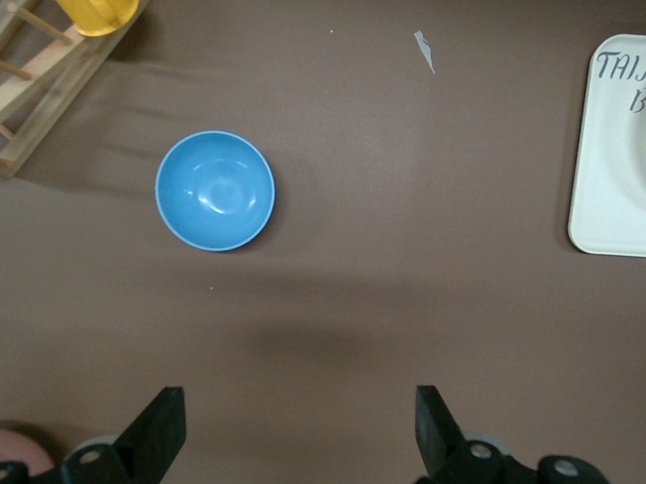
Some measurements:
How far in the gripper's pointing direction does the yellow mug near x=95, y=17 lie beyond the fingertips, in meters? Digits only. 0.250
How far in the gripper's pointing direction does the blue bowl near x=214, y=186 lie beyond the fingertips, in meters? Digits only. 0.322
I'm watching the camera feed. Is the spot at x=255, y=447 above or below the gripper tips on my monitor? below
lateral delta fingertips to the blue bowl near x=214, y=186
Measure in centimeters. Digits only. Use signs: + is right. -12.6
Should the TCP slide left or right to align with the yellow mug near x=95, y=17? left
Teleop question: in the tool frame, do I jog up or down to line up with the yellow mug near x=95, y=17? up
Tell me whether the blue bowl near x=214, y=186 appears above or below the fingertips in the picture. above
